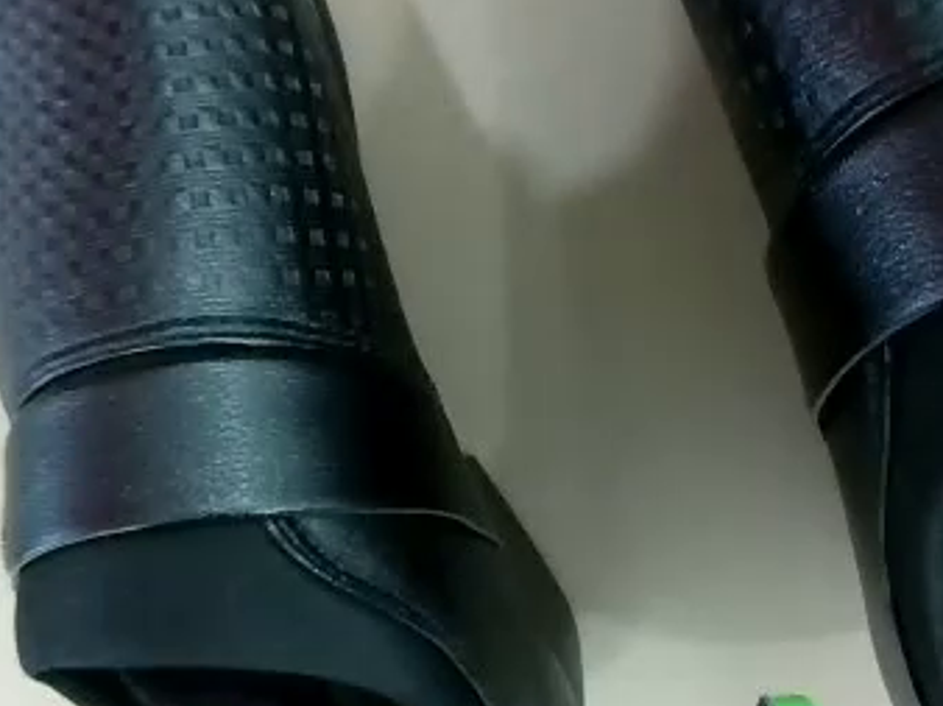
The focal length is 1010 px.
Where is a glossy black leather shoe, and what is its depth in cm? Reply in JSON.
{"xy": [258, 537], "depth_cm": 13.5}
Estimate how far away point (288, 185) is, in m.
0.15
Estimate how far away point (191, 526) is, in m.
0.14
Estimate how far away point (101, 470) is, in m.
0.14
